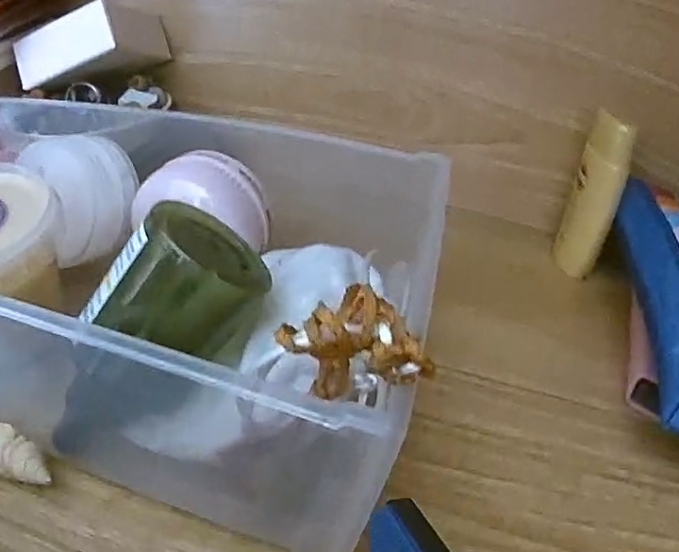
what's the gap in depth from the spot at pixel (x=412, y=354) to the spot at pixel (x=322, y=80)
about 23.2 cm

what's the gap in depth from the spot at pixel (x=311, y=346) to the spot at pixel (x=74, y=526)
about 3.2 cm

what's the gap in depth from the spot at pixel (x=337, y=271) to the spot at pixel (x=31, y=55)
about 11.5 cm

